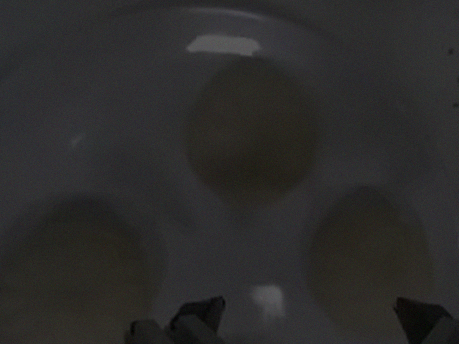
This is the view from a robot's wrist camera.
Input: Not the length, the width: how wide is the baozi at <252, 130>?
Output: 0.084 m or so.
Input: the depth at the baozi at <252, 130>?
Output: Looks like 0.282 m.
